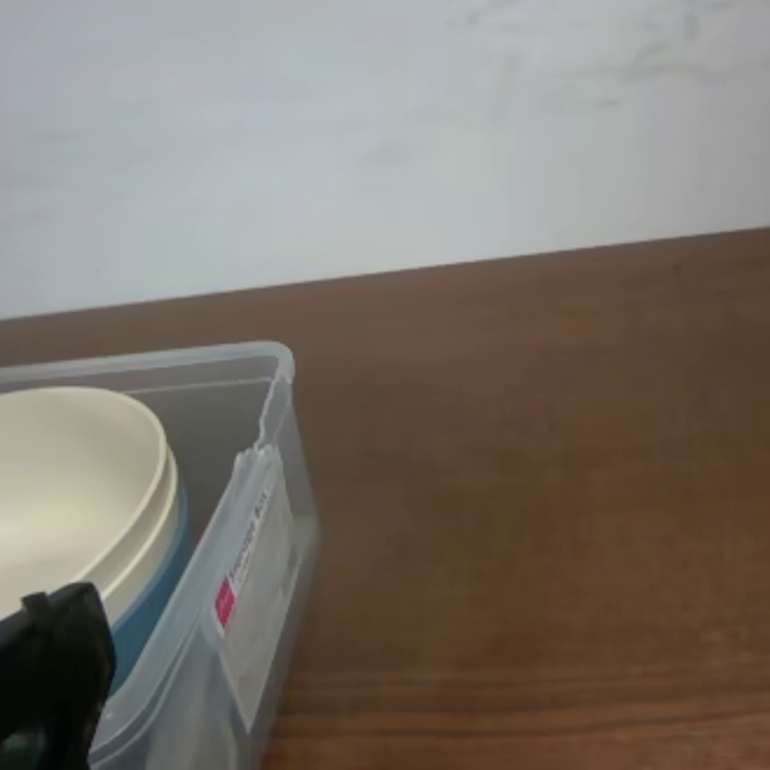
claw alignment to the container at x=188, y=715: 8 cm to the left, 11 cm down
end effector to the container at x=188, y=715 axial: 8 cm
